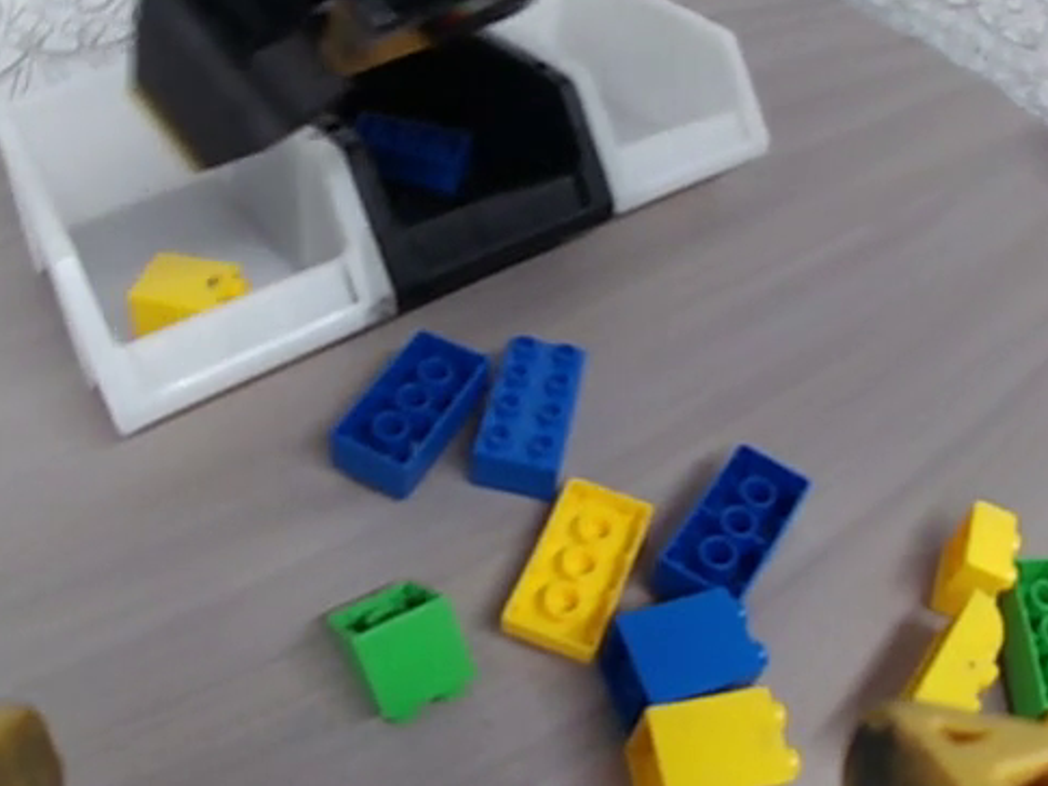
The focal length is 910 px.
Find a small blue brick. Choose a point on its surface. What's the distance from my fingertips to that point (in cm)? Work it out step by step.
Where the fingertips would meet: at (448, 782), depth ≈ 9.0 cm
Small blue brick: at (424, 394), depth ≈ 34.0 cm
Forward = object depth − fingertip depth = 34.0 − 9.0 = 25.0 cm
Right of the fingertips ≈ -0.3 cm
Down from the fingertips ≈ -2.8 cm
Distance = √(forward² + right² + down²) = √(25.0² + (-0.3)² + (-2.8)²) = 25.2 cm
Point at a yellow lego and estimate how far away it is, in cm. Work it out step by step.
Pixel: (567, 590)
Opposite edges: (535, 552), (624, 587)
Span in pixels = √((624 − 535)² + (587 − 552)²) = 96 px
Real span ≈ 3.3 cm
Depth = focal length × real span / span in pixels = 910 × 3.3 / 96 = 31.3 cm
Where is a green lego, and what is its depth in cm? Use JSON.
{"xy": [405, 644], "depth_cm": 25.6}
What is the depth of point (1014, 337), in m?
0.40
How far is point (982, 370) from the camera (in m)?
0.38
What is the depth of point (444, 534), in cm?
31.7
